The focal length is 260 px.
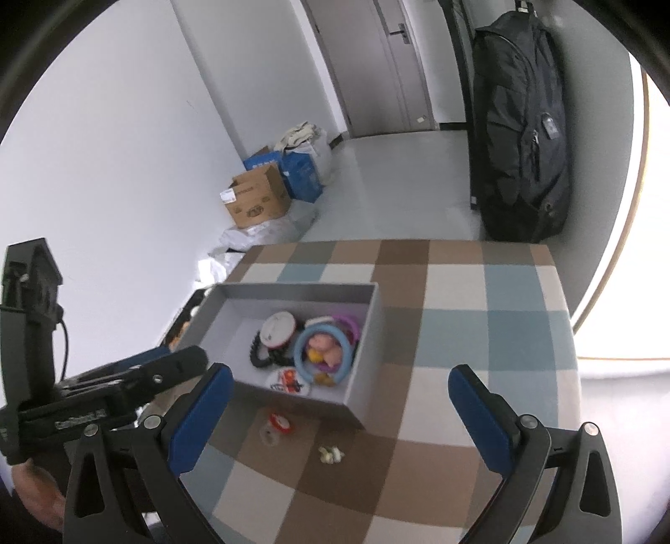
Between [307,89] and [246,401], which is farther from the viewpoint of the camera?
[307,89]

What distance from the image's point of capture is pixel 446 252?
283mm

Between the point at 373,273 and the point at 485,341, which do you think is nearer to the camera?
the point at 485,341

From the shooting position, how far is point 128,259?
744 mm

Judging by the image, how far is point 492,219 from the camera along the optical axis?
1.414 ft

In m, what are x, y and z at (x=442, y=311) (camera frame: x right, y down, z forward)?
(0.095, 0.019, 0.232)

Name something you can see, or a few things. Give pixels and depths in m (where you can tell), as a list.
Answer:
- white badge (289, 381): 0.217 m
- checked tablecloth (452, 335): 0.211 m
- small pink doll (324, 347): 0.213 m
- black bead bracelet (255, 355)
- grey open box (364, 376): 0.167 m
- big black backpack (519, 126): 0.248 m

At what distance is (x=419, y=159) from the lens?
1.507 metres

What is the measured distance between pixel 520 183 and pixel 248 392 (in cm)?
46.0

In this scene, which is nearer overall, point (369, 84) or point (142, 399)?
point (142, 399)

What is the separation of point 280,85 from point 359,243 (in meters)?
1.784

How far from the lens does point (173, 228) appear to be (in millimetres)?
918

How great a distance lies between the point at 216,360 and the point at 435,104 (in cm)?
243.4

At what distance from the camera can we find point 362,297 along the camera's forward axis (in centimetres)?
21.1

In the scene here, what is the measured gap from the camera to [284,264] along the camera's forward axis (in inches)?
13.97

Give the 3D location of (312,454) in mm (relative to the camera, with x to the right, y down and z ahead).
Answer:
(-23, 128, 173)

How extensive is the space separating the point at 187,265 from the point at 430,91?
2247 mm

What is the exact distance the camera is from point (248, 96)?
1.151 meters
